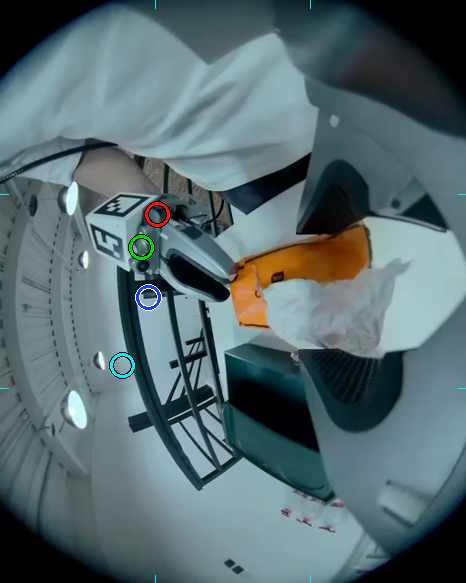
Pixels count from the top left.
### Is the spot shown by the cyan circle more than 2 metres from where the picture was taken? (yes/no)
yes

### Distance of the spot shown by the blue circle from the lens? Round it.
3.9 metres

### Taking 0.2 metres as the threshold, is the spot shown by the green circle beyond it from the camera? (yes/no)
no

